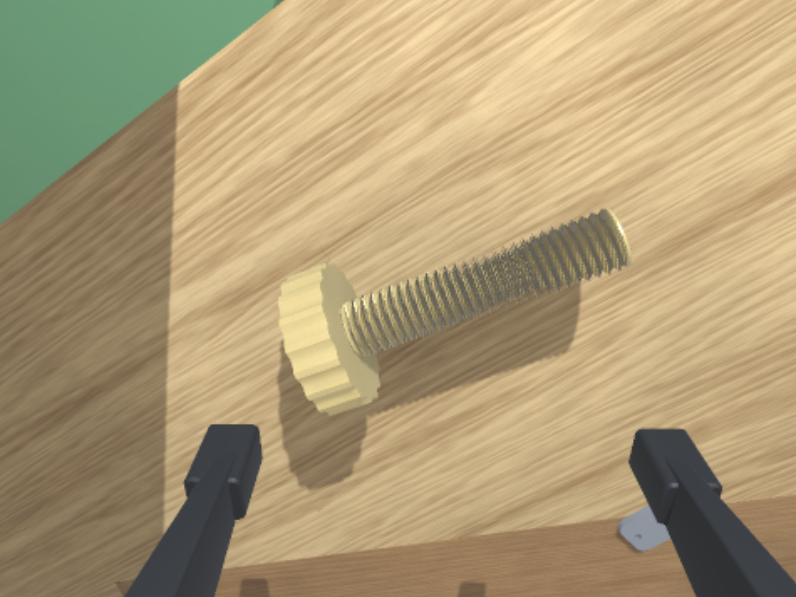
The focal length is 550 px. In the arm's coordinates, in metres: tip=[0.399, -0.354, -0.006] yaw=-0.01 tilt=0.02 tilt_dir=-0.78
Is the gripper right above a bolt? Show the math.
Bolt: at (426, 304)
Spot straight below the gripper: (428, 293)
Gap right in the picture ≈ -0.001 m
Gap up in the picture ≈ -0.002 m
Picture right, in the arm's axes = (cos(yaw), sin(yaw)) = (cos(-0.01), sin(-0.01)) = (1.000, -0.010)
Picture up, in the arm's axes = (-sin(yaw), cos(yaw)) = (0.010, 1.000)
Move = gap right × picture right + gap up × picture up = -0.001 × (1.000, -0.010) + (-0.002) × (0.010, 1.000) = (-0.001, -0.002) m
New position = tip + move = (0.399, -0.354) + (-0.001, -0.002) = (0.398, -0.356) m
Distance to move = √((-0.001)² + (-0.002)²) = 0.002 m
Lined up (within 0.02 m)? 0.002 < 0.02, so yes
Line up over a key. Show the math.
Key: at (644, 530)
Spot straight below the gripper: (428, 293)
Gap right in the picture ≈ 0.105 m
Gap up in the picture ≈ -0.139 m
Picture right, in the arm's axes = (cos(yaw), sin(yaw)) = (cos(-0.01), sin(-0.01)) = (1.000, -0.010)
Picture up, in the arm's axes = (-sin(yaw), cos(yaw)) = (0.010, 1.000)
Move = gap right × picture right + gap up × picture up = 0.105 × (1.000, -0.010) + (-0.139) × (0.010, 1.000) = (0.104, -0.140) m
New position = tip + move = (0.399, -0.354) + (0.104, -0.140) = (0.503, -0.494) m
Distance to move = √(0.104² + (-0.140)²) = 0.174 m
Already lined up (within 0.02 m)? 0.174 ≥ 0.02, so no
